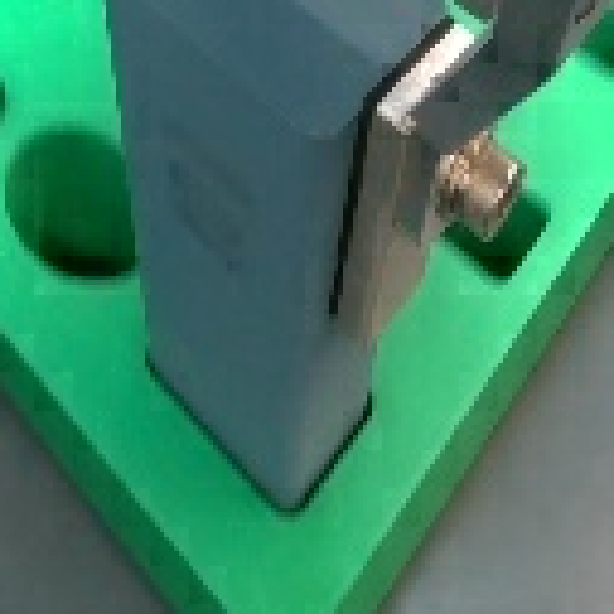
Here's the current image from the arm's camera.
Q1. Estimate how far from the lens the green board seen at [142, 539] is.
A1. 193 millimeters.

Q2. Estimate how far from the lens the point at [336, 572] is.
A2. 171 millimeters.

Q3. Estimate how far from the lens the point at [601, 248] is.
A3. 258 millimeters.

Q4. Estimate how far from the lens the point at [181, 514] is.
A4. 176 millimeters.

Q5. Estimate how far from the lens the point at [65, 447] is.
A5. 209 millimeters.

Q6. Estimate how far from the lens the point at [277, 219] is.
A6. 121 millimeters.

